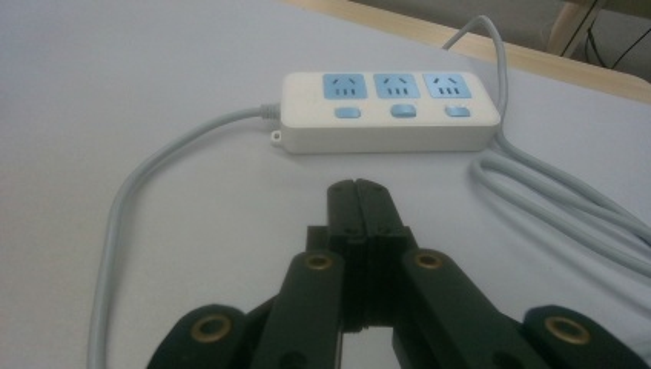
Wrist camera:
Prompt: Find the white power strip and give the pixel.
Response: [387, 113]

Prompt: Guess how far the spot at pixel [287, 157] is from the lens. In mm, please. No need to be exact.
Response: 259 mm.

